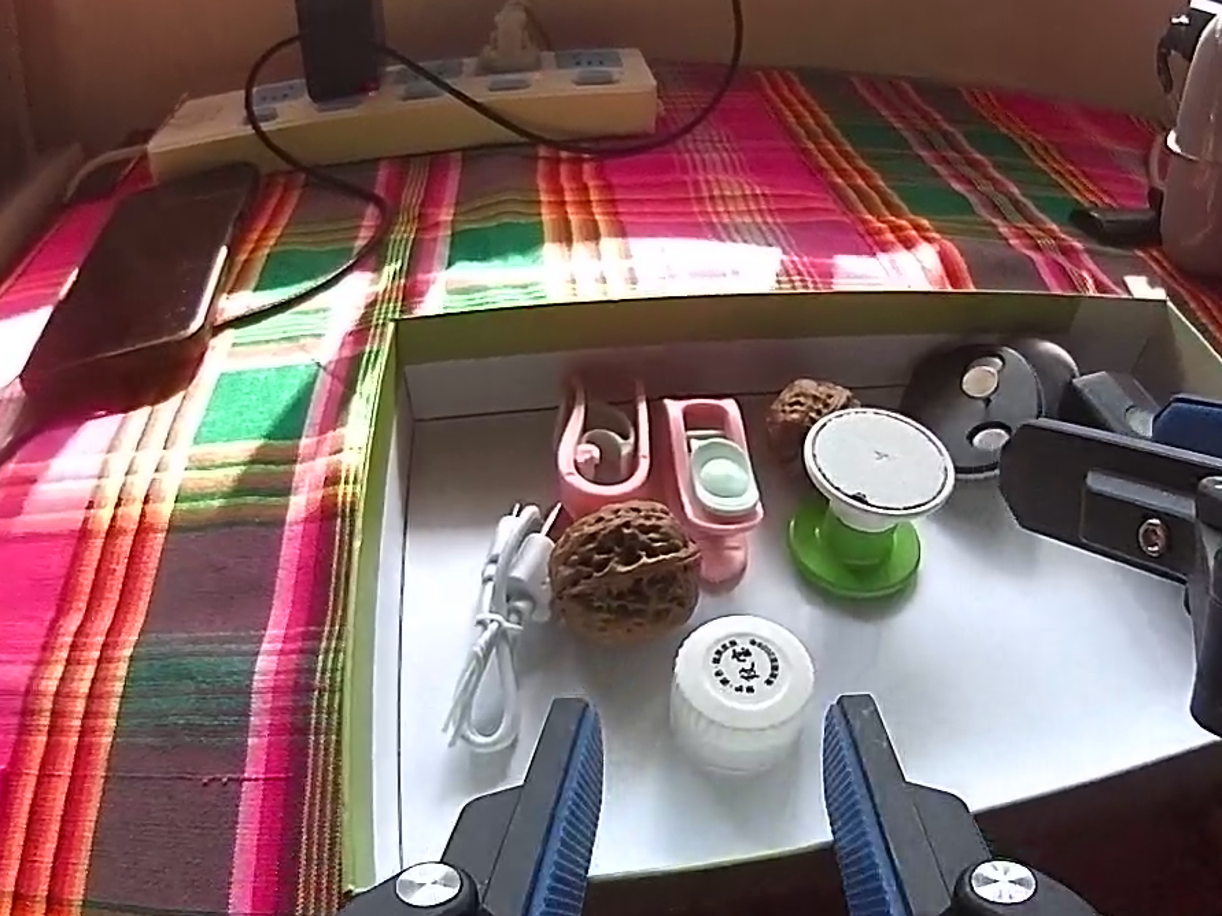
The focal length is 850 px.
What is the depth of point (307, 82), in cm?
33.8
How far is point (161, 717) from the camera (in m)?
0.157
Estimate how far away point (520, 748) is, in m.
0.162
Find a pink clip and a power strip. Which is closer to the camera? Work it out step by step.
Pink clip: at (705, 438), depth ≈ 20.4 cm
Power strip: at (598, 91), depth ≈ 35.8 cm
Comparison: 20.4 < 35.8
Closer: pink clip
